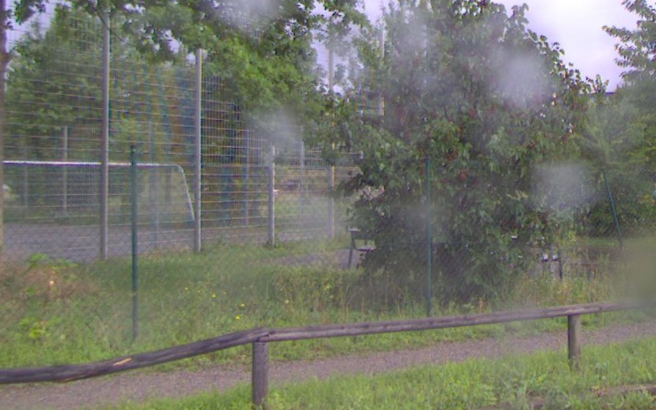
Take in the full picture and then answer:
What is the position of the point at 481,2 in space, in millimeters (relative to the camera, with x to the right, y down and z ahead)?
(1966, -2495, 10314)

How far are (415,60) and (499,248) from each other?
8.71ft

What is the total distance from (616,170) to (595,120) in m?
1.66

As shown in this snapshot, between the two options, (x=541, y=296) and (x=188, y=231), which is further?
(x=188, y=231)

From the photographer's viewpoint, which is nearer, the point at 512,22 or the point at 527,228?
the point at 527,228

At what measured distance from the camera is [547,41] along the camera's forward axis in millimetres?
11622

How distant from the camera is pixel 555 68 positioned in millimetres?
11423

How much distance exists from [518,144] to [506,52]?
1874 mm

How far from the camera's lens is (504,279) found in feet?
34.1

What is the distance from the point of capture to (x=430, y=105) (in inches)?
403

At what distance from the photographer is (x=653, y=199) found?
23.0 meters

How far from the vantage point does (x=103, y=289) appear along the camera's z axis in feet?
36.5

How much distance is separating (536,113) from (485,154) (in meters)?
0.86

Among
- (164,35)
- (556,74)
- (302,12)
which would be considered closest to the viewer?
(556,74)

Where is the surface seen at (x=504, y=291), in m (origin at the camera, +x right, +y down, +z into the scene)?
(2.12, 1.01, 9.83)

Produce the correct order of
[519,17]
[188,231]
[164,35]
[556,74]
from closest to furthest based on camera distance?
[519,17] < [556,74] < [164,35] < [188,231]

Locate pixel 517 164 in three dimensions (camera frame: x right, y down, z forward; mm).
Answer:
(2171, -443, 9236)

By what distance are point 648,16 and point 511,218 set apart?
836 cm

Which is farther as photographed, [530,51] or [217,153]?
[217,153]

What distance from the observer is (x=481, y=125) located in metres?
9.82

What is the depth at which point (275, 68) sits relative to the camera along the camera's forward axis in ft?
36.3

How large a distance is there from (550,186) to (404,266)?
6.81 feet

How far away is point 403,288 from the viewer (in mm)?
10253
